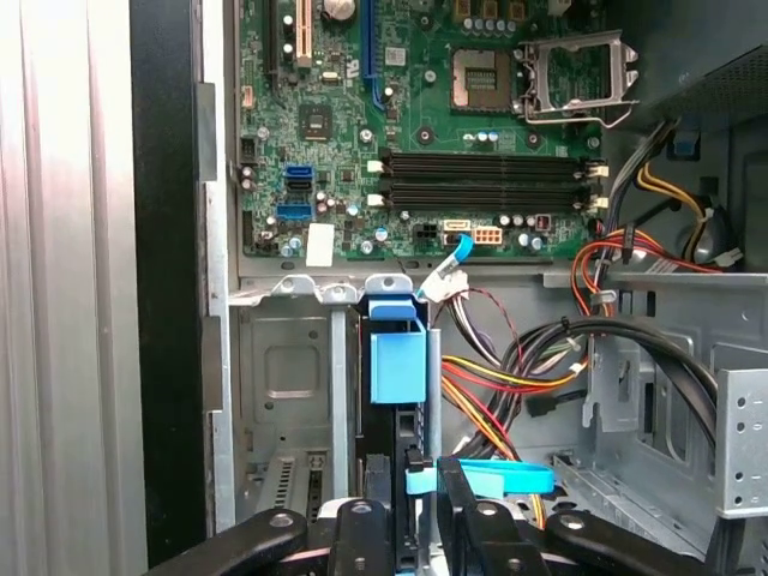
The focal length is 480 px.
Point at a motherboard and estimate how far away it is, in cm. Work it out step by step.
Position in the image: (399, 126)
Endpoints: (240, 129), (601, 129)
Size in pixels = 601 - 240 = 361 px
Actual size ≈ 24.1 cm
Distance from the camera = focal length * actual size / size in pixels = 480 * 24.1 / 361 = 32.0 cm
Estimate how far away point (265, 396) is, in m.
0.323
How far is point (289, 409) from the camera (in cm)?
32.5
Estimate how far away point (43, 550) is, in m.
0.315
